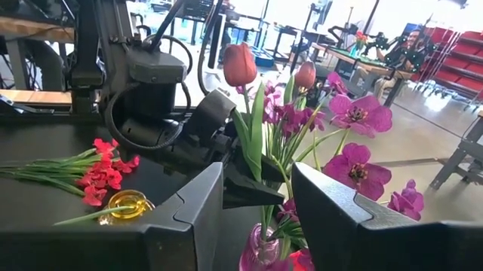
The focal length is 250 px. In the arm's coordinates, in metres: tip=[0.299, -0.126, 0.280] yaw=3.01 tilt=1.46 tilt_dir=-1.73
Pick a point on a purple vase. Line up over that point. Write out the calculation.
Purple vase: at (260, 252)
Going straight down, the gripper lands: below the picture
Gap right in the picture: about 0.071 m
Gap up in the picture: about 0.141 m
Picture right, in the arm's axes = (cos(yaw), sin(yaw)) = (cos(3.01), sin(3.01)) = (-0.991, 0.131)
Picture up, in the arm's axes = (-sin(yaw), cos(yaw)) = (-0.131, -0.991)
Move = gap right * picture right + gap up * picture up = 0.071 * (-0.991, 0.131) + 0.141 * (-0.131, -0.991) = (-0.089, -0.130) m
Goal = tip + move = (0.299, -0.126) + (-0.089, -0.130) = (0.210, -0.256) m
Distance to move = sqrt((-0.089)^2 + (-0.130)^2) = 0.158 m
Lined up before moving (within 0.02 m)? 0.158 >= 0.02, so no
